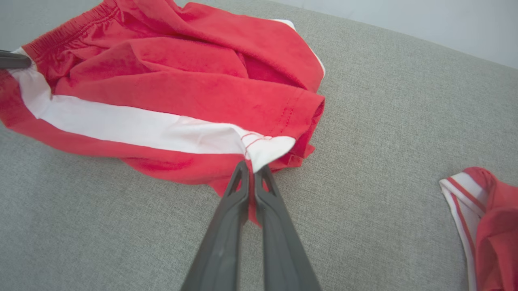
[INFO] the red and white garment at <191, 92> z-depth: 14.5 centimeters.
